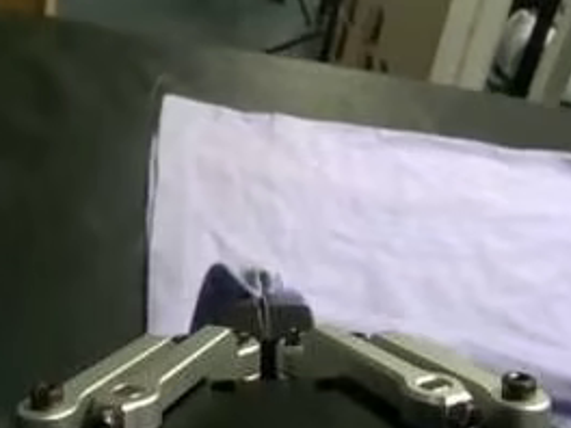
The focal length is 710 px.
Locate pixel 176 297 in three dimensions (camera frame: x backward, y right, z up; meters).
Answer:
(-0.316, -0.049, -0.036)

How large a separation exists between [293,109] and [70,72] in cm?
15.8

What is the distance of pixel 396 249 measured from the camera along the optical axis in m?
0.382

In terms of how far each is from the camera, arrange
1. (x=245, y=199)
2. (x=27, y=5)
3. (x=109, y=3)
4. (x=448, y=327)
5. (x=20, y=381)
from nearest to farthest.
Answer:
(x=20, y=381)
(x=448, y=327)
(x=245, y=199)
(x=27, y=5)
(x=109, y=3)

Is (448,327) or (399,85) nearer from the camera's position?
(448,327)

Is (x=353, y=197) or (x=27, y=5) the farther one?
(x=27, y=5)

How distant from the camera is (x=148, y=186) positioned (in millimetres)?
383

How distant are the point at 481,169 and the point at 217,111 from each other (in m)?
0.178

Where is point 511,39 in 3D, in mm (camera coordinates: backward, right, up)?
(-2964, 935, 726)

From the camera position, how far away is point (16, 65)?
1.526ft

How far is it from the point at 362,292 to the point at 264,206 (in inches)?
2.91

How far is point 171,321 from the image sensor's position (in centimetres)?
30.5

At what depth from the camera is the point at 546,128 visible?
0.567m

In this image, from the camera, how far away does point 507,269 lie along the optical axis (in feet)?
1.280

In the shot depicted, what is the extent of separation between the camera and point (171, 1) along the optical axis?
10.003 ft

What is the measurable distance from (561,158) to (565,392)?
0.240 m

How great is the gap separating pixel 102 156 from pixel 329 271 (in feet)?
0.480

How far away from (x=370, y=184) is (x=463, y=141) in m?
0.105

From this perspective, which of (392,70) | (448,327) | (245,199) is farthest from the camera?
(392,70)

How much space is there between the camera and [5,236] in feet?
1.068

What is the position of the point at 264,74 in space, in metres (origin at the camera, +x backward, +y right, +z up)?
(-0.540, -0.016, 0.108)

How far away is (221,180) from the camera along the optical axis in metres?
0.398
